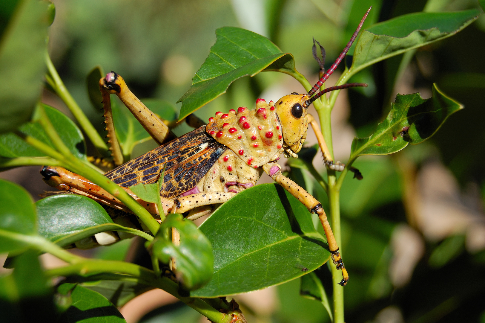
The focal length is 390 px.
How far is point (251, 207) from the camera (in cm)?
9.2
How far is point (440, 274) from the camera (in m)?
0.150
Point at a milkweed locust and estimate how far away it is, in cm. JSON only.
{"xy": [213, 155], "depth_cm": 12.5}
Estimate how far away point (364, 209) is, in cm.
15.7
